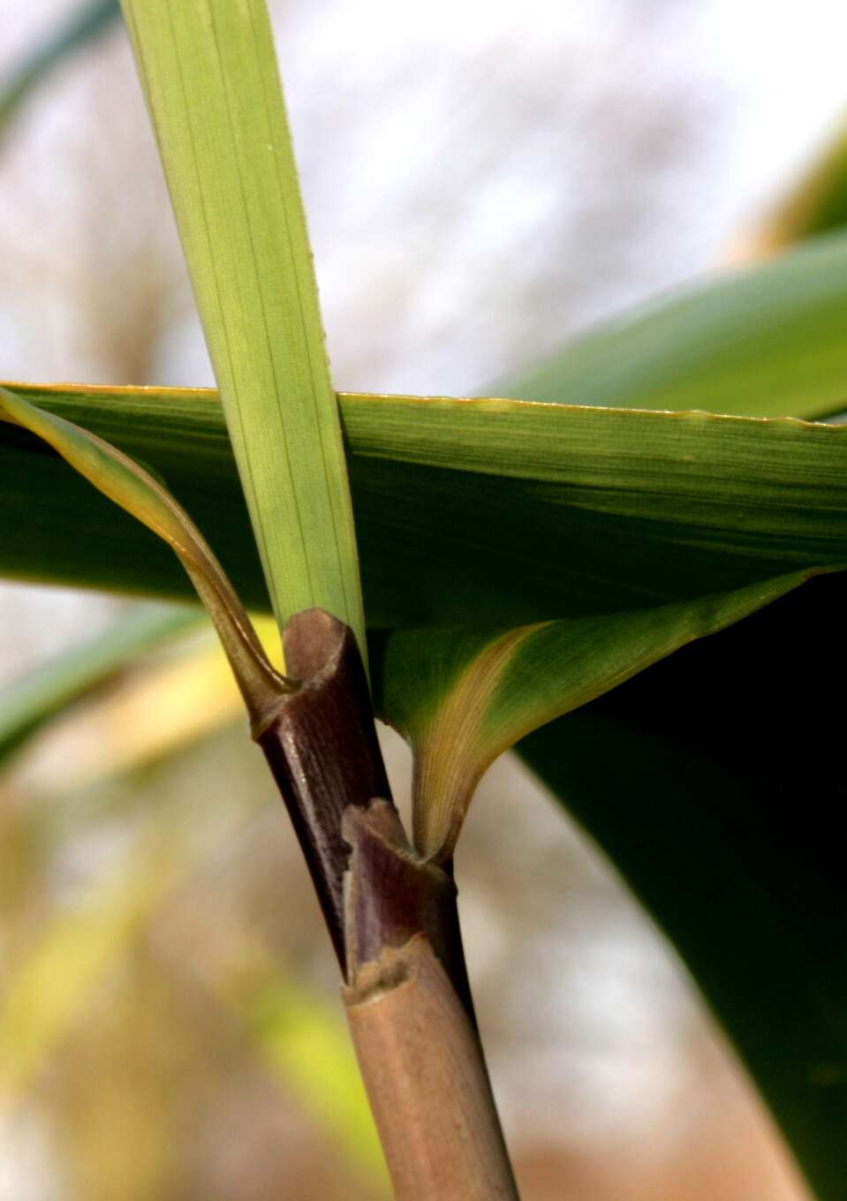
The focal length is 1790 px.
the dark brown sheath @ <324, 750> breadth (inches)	0.3
